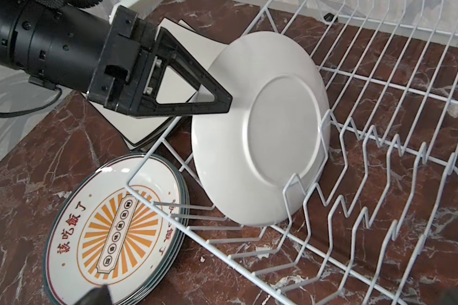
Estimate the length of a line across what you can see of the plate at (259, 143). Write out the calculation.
True span ≈ 19.2 cm
Edge pixels: (231, 218), (292, 40)
Apparent span = √((292 - 231)² + (218 - 40)²) = 188 px
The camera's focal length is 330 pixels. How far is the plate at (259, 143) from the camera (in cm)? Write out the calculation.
Depth = focal length × true span / apparent span = 330 × 19.2 / 188 = 33.7 cm
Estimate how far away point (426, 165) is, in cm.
38.9
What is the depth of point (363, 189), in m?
0.392
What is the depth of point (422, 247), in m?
0.342
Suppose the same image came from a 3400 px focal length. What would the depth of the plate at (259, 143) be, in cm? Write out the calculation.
Depth = focal length × true span / apparent span = 3400 × 19.2 / 188 = 347.2 cm
